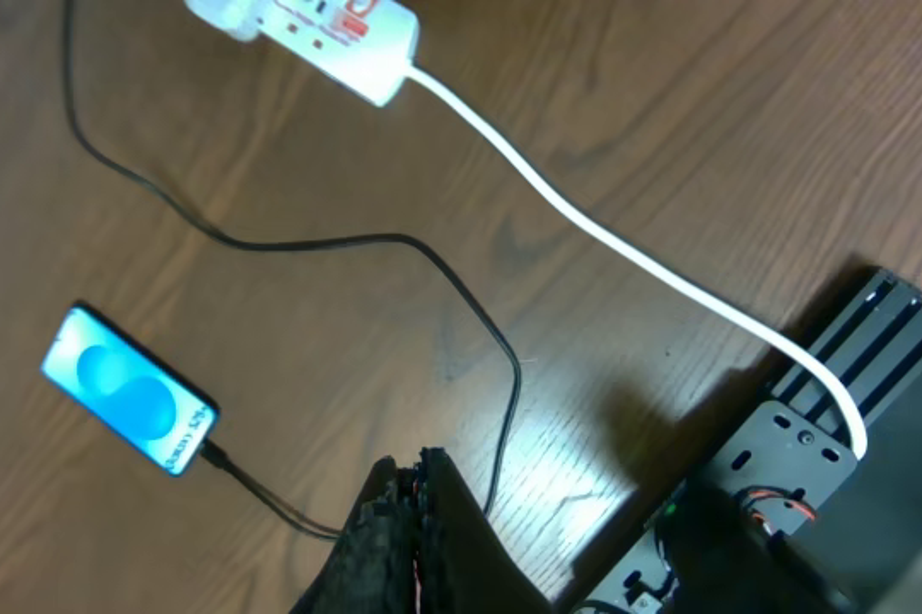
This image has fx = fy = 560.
> Someone behind the camera has a finger on the phone. Should I tell them to slide it left or right to reach the white adapter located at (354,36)? Answer in JSON.
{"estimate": "right"}
> If the phone and the white adapter swapped places, would the phone end up farther left in the picture? Answer in JSON.
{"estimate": "no"}
